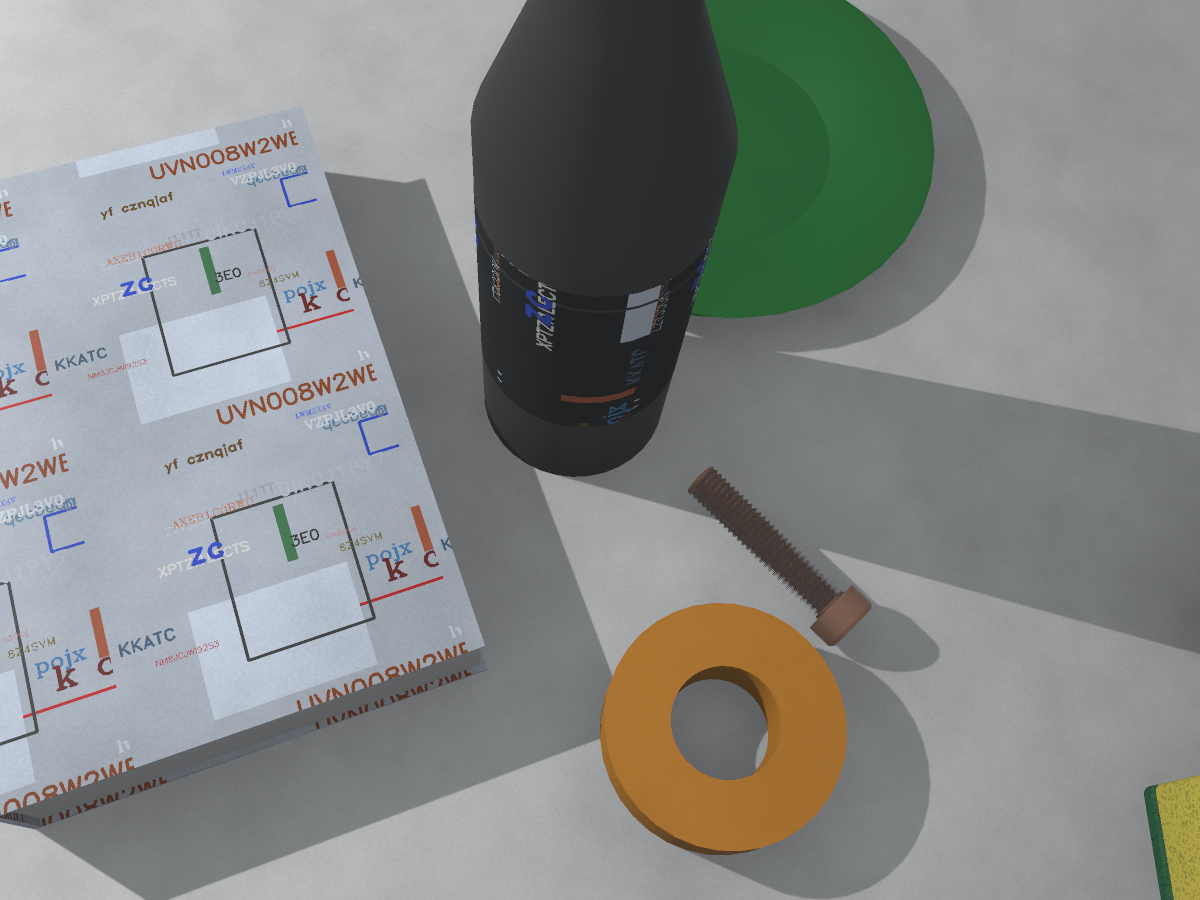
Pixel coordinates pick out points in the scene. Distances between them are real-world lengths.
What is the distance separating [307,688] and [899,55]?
1.019 feet

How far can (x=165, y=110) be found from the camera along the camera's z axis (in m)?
0.415

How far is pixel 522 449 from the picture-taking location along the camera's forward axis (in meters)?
0.363

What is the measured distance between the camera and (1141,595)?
0.369 meters

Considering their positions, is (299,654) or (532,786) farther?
(532,786)

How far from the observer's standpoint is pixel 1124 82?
45.2 centimetres

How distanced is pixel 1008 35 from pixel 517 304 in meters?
0.286

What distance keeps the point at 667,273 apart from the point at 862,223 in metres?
0.163

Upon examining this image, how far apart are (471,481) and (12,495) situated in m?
0.132

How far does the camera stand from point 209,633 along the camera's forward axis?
0.312 metres

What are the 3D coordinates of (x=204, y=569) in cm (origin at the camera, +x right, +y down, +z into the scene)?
(-11.0, 3.3, 31.9)

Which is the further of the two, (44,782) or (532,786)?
(532,786)

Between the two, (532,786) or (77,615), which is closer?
(77,615)

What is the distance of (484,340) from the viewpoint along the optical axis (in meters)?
0.327

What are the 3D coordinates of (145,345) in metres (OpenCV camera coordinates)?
(-0.137, -0.031, 0.344)

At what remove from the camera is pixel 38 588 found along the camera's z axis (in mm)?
313

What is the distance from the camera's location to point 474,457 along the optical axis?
371 millimetres
